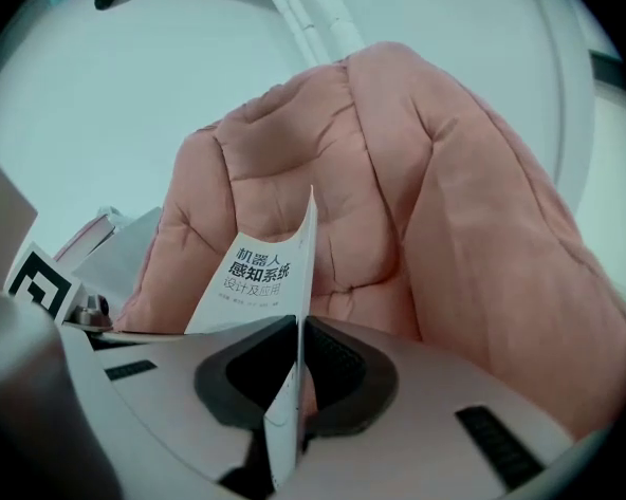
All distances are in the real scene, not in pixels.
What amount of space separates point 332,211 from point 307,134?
17.3 cm

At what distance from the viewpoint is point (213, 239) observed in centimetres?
32.8

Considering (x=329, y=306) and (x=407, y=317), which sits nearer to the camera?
(x=407, y=317)

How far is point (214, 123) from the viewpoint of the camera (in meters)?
0.344

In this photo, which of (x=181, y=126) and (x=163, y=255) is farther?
(x=181, y=126)

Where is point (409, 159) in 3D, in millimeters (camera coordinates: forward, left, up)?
(189, -139, 126)

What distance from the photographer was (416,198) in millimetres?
205

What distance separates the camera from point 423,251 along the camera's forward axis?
17.3cm

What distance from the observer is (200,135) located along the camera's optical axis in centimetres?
33.3

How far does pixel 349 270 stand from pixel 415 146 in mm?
228

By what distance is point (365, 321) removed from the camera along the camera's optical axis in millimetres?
241

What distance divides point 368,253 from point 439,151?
0.185m

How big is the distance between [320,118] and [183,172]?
13.89 inches

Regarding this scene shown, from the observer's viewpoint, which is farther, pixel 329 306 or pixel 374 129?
pixel 329 306

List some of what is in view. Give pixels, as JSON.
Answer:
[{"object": "book", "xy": [259, 273]}]

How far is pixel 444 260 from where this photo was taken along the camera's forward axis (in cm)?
12.9

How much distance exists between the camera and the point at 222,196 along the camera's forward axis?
0.346 meters

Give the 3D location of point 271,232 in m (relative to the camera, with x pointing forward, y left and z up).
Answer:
(0.351, 0.094, 0.040)
